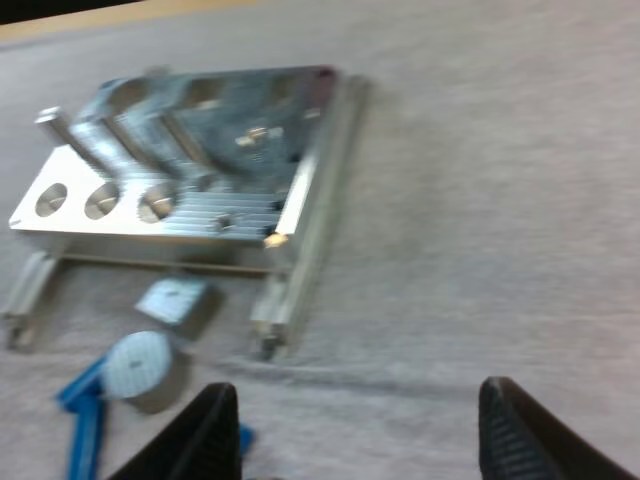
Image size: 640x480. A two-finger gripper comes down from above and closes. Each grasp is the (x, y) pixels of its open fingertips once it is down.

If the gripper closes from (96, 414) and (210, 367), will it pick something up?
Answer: Yes

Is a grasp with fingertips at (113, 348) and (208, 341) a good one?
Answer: No

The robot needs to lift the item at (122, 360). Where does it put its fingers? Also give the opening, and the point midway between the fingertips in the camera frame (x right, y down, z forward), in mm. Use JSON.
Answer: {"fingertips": [[99, 403], [202, 348]], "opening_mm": 80, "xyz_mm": [-124, 89, 430]}

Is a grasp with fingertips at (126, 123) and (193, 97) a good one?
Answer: No

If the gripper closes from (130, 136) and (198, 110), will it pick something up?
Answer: No

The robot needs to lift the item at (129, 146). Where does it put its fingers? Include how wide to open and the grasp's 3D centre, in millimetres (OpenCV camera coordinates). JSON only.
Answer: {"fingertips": [[91, 155], [159, 128]], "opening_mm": 60, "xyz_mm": [-163, -87, 493]}

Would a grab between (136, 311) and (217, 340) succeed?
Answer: Yes

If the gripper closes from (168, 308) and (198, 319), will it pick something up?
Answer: No

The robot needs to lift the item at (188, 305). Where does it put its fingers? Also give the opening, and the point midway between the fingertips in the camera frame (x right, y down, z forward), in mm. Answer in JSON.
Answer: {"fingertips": [[136, 306], [227, 332]], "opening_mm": 87, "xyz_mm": [-110, 51, 453]}

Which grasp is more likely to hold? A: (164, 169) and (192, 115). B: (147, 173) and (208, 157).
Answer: A

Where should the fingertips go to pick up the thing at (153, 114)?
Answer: [[145, 141], [214, 142]]

